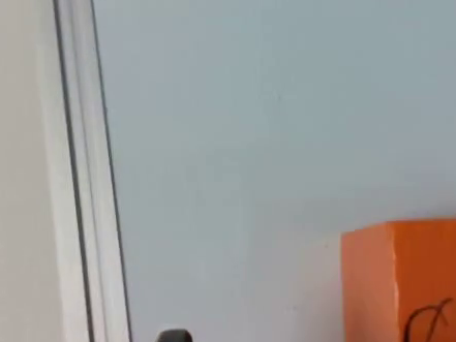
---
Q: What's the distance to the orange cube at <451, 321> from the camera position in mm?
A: 127
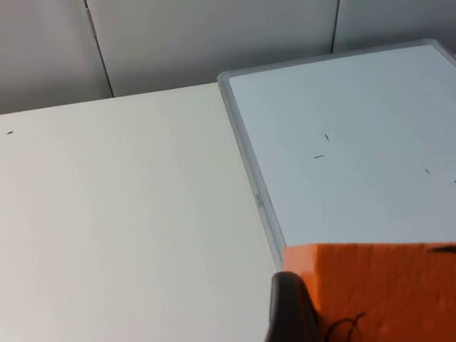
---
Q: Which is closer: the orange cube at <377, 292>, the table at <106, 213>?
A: orange cube
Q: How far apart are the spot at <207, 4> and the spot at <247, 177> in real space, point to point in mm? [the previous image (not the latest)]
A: 54
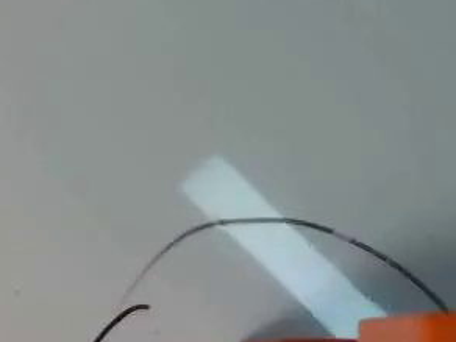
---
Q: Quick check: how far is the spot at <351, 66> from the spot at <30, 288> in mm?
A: 114
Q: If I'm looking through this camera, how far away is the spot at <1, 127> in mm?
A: 261
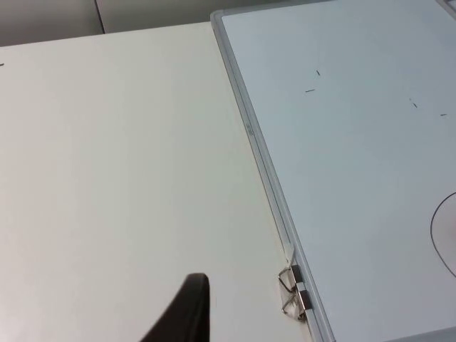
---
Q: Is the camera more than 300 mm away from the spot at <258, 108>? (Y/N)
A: Y
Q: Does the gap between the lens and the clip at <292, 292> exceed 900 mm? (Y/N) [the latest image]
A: N
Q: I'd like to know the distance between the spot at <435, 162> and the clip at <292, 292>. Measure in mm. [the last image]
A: 236
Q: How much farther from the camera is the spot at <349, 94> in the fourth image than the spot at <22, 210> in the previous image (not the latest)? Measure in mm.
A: 332
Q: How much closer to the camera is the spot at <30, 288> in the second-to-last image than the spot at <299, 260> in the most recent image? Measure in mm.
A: 176
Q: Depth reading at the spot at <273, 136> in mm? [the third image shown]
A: 276
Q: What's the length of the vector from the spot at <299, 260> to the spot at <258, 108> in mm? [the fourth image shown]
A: 230
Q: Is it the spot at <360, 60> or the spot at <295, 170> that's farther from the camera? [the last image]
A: spot at <360, 60>
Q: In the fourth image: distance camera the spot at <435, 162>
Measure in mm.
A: 505
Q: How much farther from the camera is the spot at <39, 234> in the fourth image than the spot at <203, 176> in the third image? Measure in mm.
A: 193
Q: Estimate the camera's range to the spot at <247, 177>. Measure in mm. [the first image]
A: 185
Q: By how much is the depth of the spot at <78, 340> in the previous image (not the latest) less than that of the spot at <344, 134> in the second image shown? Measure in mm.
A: 364
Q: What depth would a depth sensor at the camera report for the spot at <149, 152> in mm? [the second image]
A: 623
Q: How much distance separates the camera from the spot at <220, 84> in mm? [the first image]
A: 189
